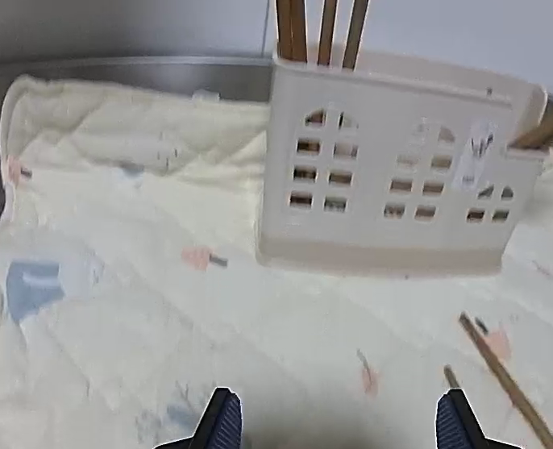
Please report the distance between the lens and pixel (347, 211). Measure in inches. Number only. 12.7
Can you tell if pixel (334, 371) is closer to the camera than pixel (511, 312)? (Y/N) Y
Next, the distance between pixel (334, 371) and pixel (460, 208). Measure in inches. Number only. 5.6
